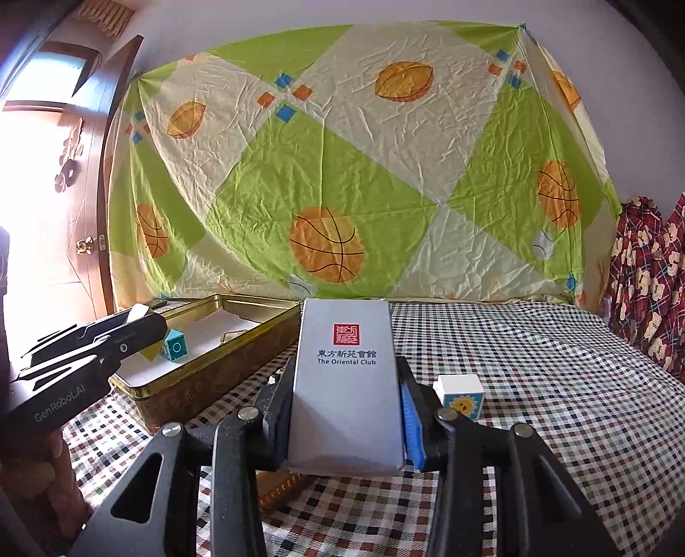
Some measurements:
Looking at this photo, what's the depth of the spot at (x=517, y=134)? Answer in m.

0.41 metres

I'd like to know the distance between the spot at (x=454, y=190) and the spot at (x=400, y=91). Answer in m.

0.25 metres

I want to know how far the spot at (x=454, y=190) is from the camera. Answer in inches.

19 inches

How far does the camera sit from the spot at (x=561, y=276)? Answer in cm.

45 centimetres

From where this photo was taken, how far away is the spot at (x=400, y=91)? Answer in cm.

43 centimetres

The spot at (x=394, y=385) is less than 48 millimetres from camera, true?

no

